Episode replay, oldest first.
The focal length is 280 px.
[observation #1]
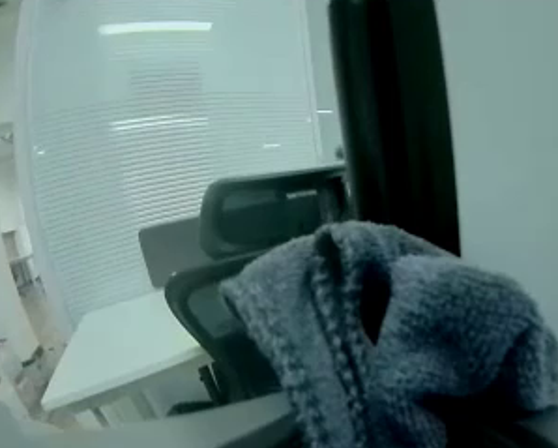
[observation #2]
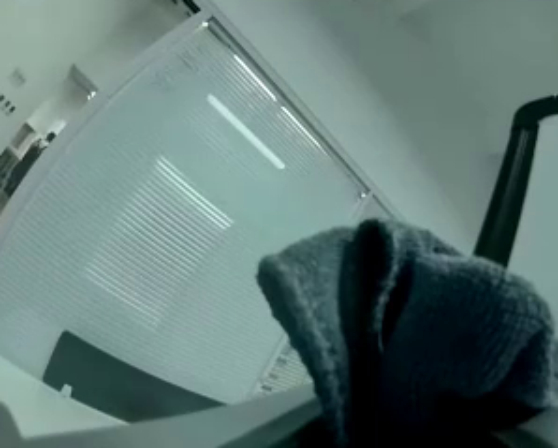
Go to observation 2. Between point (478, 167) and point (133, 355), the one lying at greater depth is point (478, 167).
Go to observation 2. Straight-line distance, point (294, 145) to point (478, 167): 6.0 feet.
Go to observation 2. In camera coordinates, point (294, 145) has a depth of 4.8 feet.
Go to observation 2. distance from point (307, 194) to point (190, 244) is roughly 2.1 feet
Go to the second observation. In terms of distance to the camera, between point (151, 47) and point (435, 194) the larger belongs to point (435, 194).
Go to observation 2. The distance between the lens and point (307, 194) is 5.0 feet.
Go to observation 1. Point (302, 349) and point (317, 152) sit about 4.9 feet from each other.
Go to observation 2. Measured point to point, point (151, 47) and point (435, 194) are 6.4 feet apart.
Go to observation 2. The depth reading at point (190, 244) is 4.3 feet.
